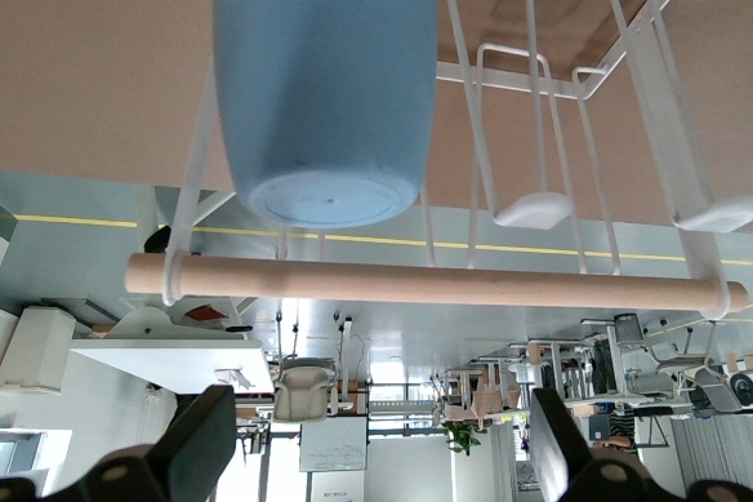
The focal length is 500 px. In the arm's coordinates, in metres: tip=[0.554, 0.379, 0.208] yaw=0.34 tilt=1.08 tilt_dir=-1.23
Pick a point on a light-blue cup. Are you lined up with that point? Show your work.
Light-blue cup: pixel (324, 47)
Going straight down, the gripper lands at: (386, 266)
Gap right in the image ≈ -0.013 m
Gap up in the image ≈ 0.065 m
Image right, in the arm's axes = (cos(yaw), sin(yaw)) = (cos(0.34), sin(0.34)) = (0.943, 0.333)
Image up, in the arm's axes = (-sin(yaw), cos(yaw)) = (-0.333, 0.943)
Move = gap right × image right + gap up × image up = -0.013 × (0.943, 0.333) + 0.065 × (-0.333, 0.943) = (-0.034, 0.057) m
Goal = tip + move = (0.554, 0.379) + (-0.034, 0.057) = (0.520, 0.436) m
Distance to move = √((-0.034)² + 0.057²) = 0.066 m
Lined up (within 0.02 m)? 0.066 ≥ 0.02, so no
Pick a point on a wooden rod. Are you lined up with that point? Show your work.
Wooden rod: pixel (439, 283)
Going straight down, the gripper lands at: (386, 266)
Gap right in the image ≈ 0.020 m
Gap up in the image ≈ -0.018 m
Image right, in the arm's axes = (cos(yaw), sin(yaw)) = (cos(0.34), sin(0.34)) = (0.943, 0.333)
Image up, in the arm's axes = (-sin(yaw), cos(yaw)) = (-0.333, 0.943)
Move = gap right × image right + gap up × image up = 0.020 × (0.943, 0.333) + (-0.018) × (-0.333, 0.943) = (0.025, -0.010) m
Goal = tip + move = (0.554, 0.379) + (0.025, -0.010) = (0.579, 0.369) m
Distance to move = √(0.025² + (-0.010)²) = 0.027 m
Lined up (within 0.02 m)? 0.027 ≥ 0.02, so no
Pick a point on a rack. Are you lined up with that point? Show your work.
Rack: pixel (645, 47)
Going straight down, the gripper lands at: (386, 266)
Gap right in the image ≈ 0.145 m
Gap up in the image ≈ -0.050 m, after correcting for the viewing angle (in raw pixels, the point is above the landing spot)
Image right, in the arm's axes = (cos(yaw), sin(yaw)) = (cos(0.34), sin(0.34)) = (0.943, 0.333)
Image up, in the arm's axes = (-sin(yaw), cos(yaw)) = (-0.333, 0.943)
Move = gap right × image right + gap up × image up = 0.145 × (0.943, 0.333) + (-0.050) × (-0.333, 0.943) = (0.153, 0.001) m
Goal = tip + move = (0.554, 0.379) + (0.153, 0.001) = (0.707, 0.380) m
Distance to move = √(0.153² + 0.001²) = 0.153 m
Lined up (within 0.02 m)? 0.153 ≥ 0.02, so no
